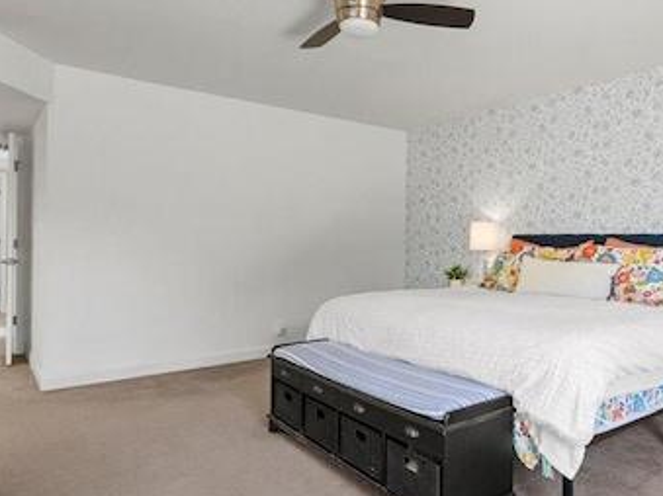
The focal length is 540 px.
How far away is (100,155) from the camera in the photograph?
4.46 meters

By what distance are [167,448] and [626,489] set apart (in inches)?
92.3

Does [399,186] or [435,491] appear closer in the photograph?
[435,491]

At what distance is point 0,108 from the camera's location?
4.55 meters

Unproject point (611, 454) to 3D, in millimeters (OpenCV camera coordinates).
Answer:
(1502, 1110, 2635)

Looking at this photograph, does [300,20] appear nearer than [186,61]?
Yes

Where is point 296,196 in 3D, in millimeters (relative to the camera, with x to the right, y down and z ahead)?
(-295, -490, 5335)

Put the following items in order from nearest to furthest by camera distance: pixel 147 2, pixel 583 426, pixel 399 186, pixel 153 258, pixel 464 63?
pixel 583 426 → pixel 147 2 → pixel 464 63 → pixel 153 258 → pixel 399 186

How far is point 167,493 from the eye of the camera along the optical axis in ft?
8.16

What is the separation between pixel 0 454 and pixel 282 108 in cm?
344

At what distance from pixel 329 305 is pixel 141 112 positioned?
2.37m

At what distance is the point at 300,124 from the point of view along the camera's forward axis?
5.33 meters

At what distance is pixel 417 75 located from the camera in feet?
13.3

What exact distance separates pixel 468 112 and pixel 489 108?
0.24 m

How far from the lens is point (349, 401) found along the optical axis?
2.46 meters

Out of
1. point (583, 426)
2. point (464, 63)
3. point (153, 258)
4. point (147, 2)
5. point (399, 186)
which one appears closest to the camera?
point (583, 426)

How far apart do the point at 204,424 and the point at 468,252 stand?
119 inches

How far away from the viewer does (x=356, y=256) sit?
573cm

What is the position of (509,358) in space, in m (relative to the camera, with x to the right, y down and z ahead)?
(0.74, 0.46, 2.12)

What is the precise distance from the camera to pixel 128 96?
4.54 meters

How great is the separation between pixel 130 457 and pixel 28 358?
2784 millimetres

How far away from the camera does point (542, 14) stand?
2873 mm

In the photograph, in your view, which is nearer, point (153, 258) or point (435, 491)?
point (435, 491)
